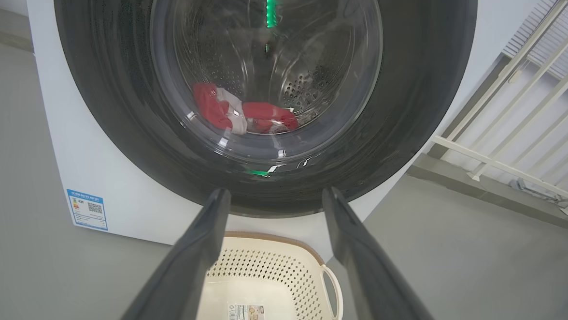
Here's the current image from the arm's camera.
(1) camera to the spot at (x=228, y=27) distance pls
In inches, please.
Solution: 14 in
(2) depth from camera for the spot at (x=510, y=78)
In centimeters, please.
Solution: 116 cm
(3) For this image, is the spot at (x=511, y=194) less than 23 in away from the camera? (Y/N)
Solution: N
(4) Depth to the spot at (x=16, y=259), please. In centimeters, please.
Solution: 37 cm
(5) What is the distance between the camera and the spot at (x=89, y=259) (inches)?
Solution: 17 in
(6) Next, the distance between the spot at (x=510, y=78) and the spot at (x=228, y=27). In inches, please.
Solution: 57 in
